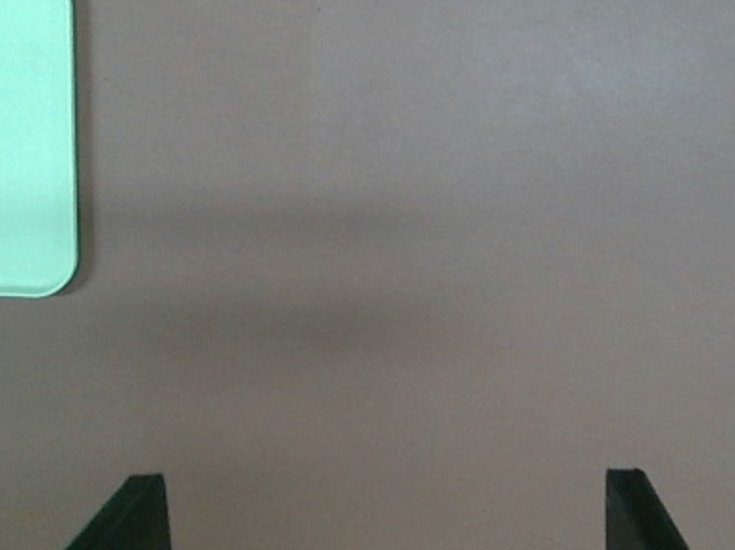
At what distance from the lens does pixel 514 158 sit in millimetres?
580

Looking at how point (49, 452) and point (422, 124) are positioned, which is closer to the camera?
point (422, 124)

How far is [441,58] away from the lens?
57.1cm

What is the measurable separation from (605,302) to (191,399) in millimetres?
353

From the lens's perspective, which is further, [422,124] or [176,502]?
[176,502]

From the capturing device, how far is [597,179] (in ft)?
1.891

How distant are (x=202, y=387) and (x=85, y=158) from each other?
211mm

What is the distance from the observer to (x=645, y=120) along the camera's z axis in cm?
56.3

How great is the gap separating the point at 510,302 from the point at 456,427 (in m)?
0.116

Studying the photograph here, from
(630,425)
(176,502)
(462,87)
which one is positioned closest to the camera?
(462,87)

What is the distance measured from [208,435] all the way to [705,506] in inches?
16.72

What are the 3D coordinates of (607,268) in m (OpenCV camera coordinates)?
(0.194, -0.006, 0.590)

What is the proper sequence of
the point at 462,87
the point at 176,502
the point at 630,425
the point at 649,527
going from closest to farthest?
the point at 649,527
the point at 462,87
the point at 630,425
the point at 176,502

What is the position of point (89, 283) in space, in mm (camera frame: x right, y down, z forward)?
(-228, 6, 639)

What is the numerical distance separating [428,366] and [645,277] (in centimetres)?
19.2

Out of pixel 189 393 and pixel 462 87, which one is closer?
pixel 462 87

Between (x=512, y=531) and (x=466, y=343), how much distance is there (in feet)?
0.561

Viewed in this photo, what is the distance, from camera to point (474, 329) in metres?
0.612

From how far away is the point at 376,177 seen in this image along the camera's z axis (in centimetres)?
59.6

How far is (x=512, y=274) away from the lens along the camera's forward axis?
0.599m

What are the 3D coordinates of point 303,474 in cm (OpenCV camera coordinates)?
(-5.3, 16.7, 65.4)

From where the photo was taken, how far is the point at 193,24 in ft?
1.924

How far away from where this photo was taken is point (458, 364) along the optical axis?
2.033ft
